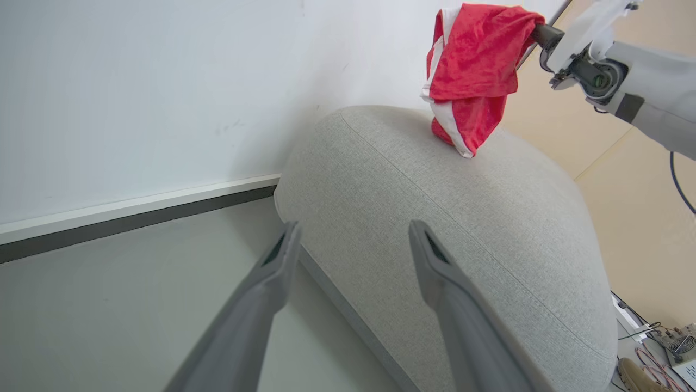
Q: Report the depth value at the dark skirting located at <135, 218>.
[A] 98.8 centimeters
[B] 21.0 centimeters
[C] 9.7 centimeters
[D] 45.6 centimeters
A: D
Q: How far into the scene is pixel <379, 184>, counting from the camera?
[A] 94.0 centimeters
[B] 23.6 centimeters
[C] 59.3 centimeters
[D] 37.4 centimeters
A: D
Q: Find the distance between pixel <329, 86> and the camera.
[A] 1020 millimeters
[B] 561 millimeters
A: B
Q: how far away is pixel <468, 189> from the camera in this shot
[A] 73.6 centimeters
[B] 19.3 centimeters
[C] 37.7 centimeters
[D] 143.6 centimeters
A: C
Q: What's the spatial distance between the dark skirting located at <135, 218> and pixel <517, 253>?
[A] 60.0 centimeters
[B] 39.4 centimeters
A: A
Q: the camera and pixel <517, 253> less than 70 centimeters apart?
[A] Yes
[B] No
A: A
